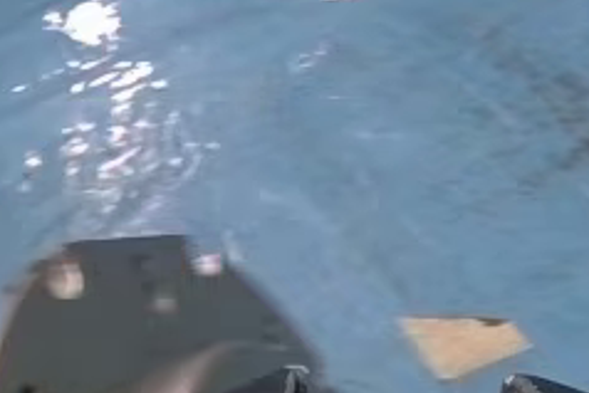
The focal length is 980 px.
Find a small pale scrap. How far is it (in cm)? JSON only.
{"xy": [456, 347], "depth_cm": 25.1}
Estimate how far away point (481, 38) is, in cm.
35.2
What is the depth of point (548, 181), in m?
0.29
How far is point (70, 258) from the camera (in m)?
0.12
